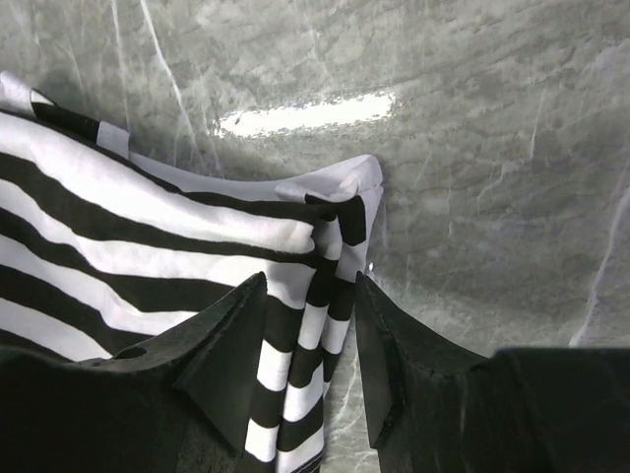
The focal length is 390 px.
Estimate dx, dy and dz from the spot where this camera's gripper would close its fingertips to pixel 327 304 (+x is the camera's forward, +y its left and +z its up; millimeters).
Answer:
(2, -7, -8)

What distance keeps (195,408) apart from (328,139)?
10.6 centimetres

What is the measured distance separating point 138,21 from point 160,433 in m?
0.162

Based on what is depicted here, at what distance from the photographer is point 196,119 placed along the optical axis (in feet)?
0.538

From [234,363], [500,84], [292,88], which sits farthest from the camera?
[292,88]

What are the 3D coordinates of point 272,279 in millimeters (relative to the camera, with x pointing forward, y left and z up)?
(149, 19, -17)

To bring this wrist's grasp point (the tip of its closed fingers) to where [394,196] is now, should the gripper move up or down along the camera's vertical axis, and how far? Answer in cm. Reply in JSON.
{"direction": "up", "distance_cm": 3.3}

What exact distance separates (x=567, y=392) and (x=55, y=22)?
0.225 metres

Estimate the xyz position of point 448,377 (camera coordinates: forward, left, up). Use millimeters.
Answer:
(43, -14, -16)

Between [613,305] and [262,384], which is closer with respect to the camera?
[613,305]

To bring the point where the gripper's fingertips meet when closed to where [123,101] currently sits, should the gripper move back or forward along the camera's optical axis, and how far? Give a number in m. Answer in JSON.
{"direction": "forward", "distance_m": 0.024}

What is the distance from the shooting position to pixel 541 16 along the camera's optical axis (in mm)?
113

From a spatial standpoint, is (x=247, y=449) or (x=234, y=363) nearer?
(x=234, y=363)

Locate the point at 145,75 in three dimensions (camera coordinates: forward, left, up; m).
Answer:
(0.165, 0.076, 0.069)

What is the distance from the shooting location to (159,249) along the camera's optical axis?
157 millimetres

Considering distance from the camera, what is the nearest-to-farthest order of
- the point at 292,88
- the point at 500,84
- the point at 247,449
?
the point at 500,84 → the point at 292,88 → the point at 247,449

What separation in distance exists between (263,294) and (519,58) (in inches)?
4.50

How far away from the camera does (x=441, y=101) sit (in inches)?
5.11

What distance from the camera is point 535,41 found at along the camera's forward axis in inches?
4.55

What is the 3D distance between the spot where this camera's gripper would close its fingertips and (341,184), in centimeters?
4.0

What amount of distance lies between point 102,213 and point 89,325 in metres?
0.085

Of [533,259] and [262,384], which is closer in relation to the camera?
[533,259]

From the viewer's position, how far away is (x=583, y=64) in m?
0.114

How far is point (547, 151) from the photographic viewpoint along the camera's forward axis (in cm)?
12.4

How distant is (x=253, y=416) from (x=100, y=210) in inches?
4.16

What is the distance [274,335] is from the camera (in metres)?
0.153

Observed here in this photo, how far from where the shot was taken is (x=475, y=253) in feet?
0.469
